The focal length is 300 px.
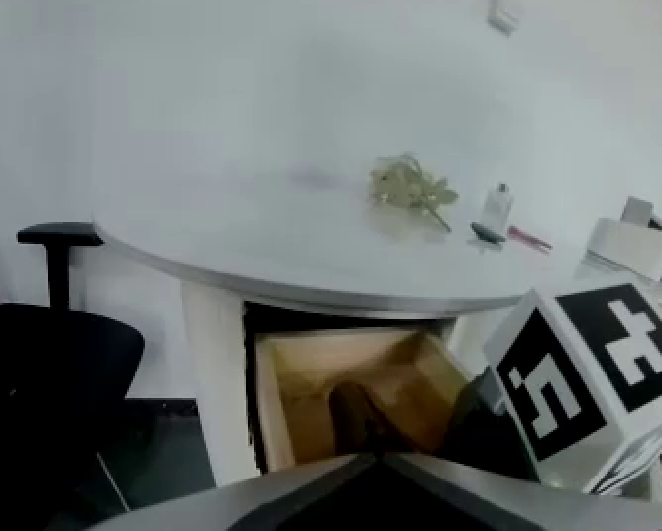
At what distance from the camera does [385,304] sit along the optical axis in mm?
146

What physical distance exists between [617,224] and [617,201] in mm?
851

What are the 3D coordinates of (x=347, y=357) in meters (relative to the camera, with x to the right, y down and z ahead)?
(0.018, 0.105, 0.330)

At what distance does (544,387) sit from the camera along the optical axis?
91 mm

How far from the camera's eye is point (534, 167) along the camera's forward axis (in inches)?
32.27

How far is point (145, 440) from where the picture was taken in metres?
0.82

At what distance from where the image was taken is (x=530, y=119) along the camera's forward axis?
768mm

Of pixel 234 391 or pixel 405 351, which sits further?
pixel 405 351

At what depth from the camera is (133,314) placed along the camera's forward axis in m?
0.73

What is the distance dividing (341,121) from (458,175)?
0.35 meters

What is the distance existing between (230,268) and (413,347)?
0.27m

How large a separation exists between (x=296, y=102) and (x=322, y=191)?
0.27 m

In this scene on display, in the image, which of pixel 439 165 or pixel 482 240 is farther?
pixel 439 165

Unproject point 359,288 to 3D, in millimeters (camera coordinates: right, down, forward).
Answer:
(14, 11, 147)

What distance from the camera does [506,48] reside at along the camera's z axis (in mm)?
679

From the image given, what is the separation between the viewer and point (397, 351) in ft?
1.14

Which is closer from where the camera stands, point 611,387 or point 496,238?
point 611,387

